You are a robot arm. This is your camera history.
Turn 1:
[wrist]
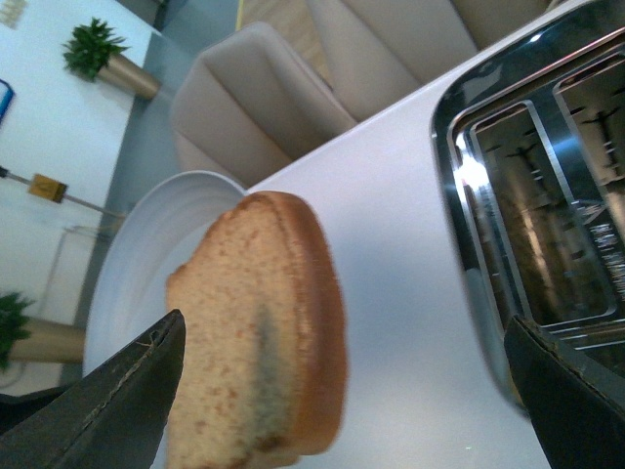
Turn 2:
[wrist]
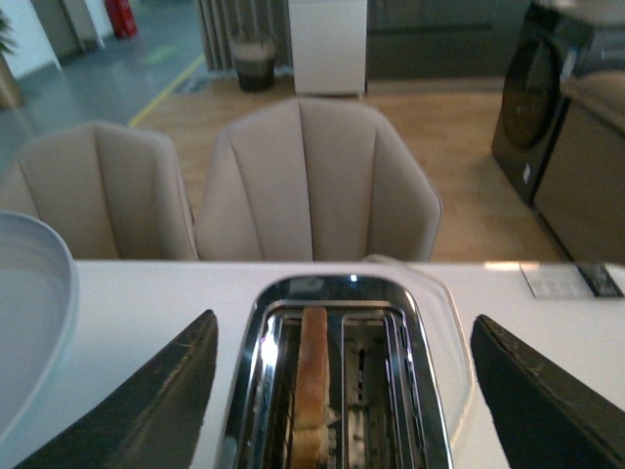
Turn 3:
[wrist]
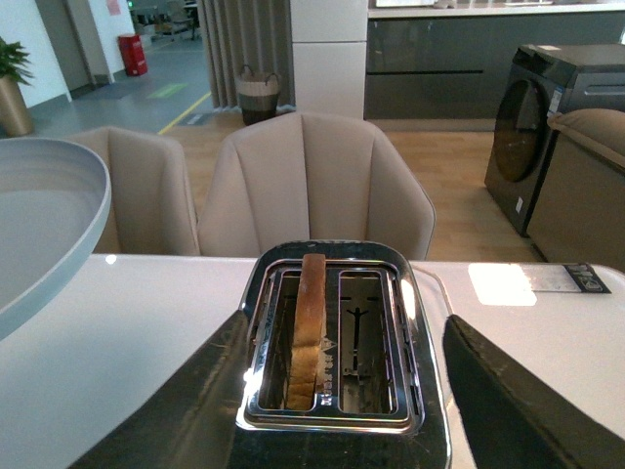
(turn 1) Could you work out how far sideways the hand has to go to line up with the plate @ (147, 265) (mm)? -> 135 left
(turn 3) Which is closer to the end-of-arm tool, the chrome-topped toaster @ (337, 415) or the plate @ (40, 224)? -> chrome-topped toaster
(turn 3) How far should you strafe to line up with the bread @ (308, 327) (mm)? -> 11 left
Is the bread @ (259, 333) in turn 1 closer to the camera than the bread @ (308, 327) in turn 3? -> yep
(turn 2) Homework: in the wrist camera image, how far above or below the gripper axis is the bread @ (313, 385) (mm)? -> 142 down
